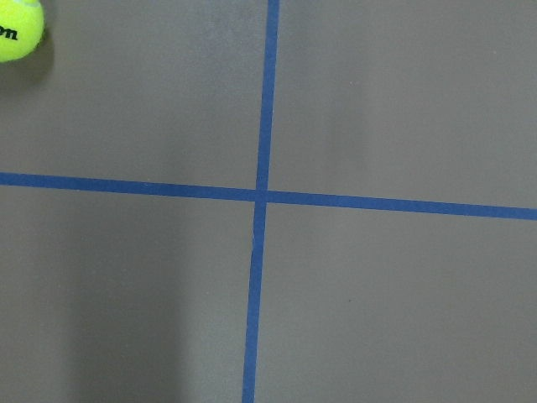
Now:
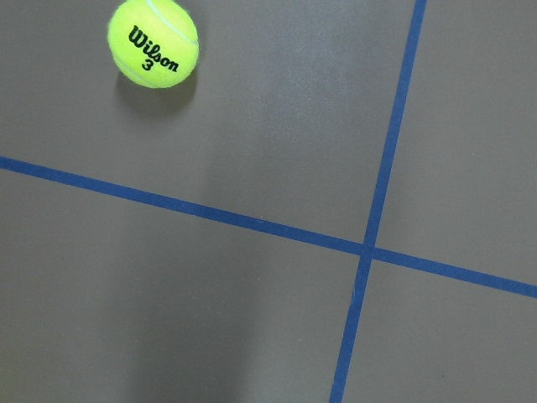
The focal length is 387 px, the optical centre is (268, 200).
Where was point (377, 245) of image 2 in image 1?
[269, 189]
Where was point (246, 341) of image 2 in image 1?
[154, 304]
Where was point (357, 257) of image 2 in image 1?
[252, 203]
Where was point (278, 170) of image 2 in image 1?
[157, 129]
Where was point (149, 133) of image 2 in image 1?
[13, 112]
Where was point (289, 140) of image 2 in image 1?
[163, 96]
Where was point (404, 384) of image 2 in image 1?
[314, 315]
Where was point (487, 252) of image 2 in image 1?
[376, 176]
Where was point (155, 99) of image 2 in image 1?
[12, 74]
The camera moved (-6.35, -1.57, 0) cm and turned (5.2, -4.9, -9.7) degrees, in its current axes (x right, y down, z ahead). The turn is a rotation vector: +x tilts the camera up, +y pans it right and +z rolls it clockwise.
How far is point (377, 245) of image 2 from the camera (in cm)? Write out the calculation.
In image 1: (269, 189)
Lens distortion: small
With the camera's turn undone = (269, 189) rotated by (-5.2, 4.9, 9.7) degrees = (301, 227)
Parallax in x = 301 − 377 = -76 px
Pixels from centre = 301 − 268 = 33 px
Depth = (focal length × move right − pixels from centre × move ahead) / parallax = (387 × (-6.35) − 33 × 0) / (-76) = (-2457.45 − 0) / (-76) = -2457.45 / (-76) = 32.3 cm
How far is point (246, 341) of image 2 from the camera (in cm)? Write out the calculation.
In image 1: (154, 304)
Lens distortion: small
With the camera's turn undone = (154, 304) rotated by (-5.2, 4.9, 9.7) degrees = (168, 321)
Parallax in x = 168 − 246 = -78 px
Pixels from centre = 168 − 268 = -100 px
Depth = (focal length × move right − pixels from centre × move ahead) / parallax = (387 × (-6.35) − (-100) × 0) / (-78) = (-2457.45 − 0) / (-78) = -2457.45 / (-78) = 31.5 cm
